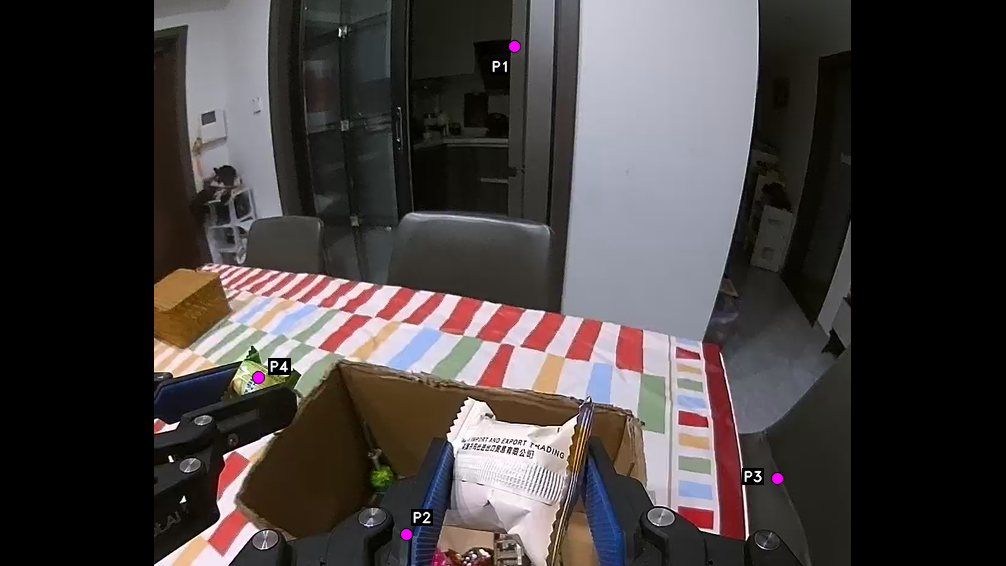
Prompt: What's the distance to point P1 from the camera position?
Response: 134.5 cm

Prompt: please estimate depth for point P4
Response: 13.6 cm

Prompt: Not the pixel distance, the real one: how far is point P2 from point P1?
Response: 166.6 cm

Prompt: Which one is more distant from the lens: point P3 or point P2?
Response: Point P3

